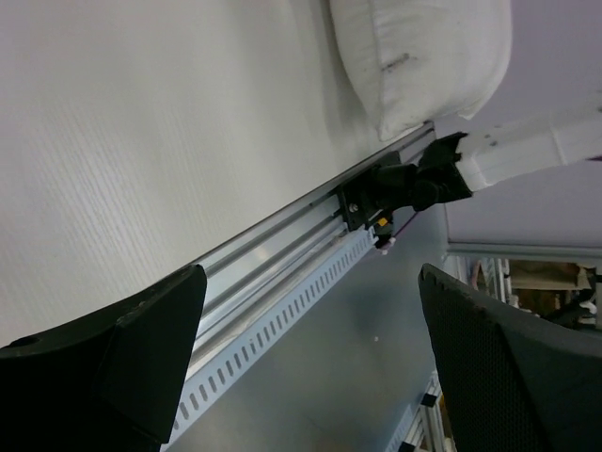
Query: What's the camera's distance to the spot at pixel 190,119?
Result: Depth: 12.5 inches.
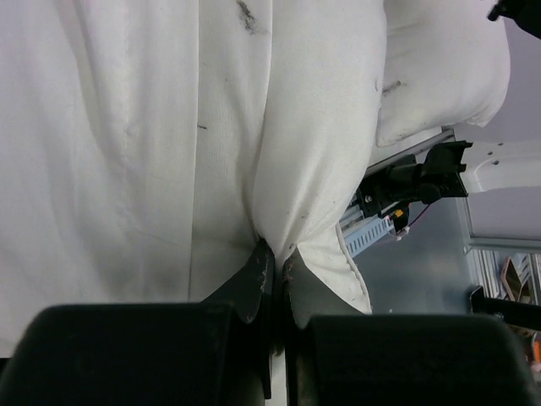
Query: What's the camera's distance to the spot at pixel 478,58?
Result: Depth: 19.1 inches.
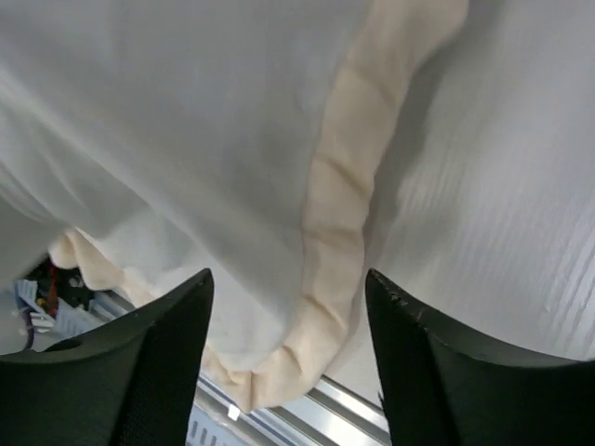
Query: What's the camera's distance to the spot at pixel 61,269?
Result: Depth: 15.1 inches.
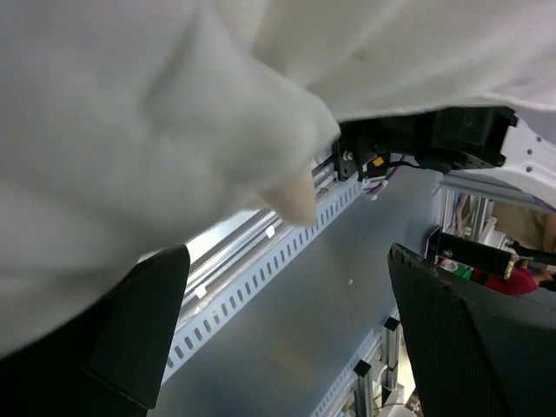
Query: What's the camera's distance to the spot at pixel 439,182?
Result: Depth: 29.7 inches.
